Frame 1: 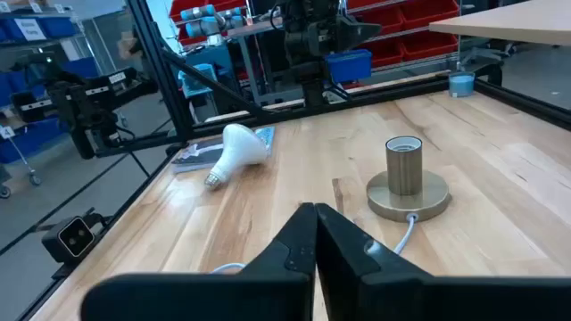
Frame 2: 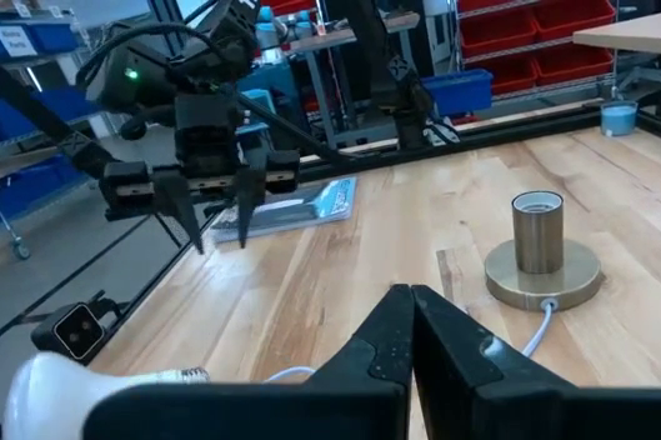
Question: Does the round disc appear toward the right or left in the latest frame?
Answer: Right.

